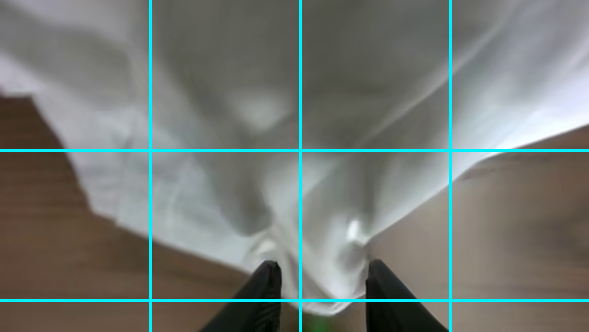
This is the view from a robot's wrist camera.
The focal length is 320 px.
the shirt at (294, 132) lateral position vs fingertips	7 mm left
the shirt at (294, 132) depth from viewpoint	110 mm
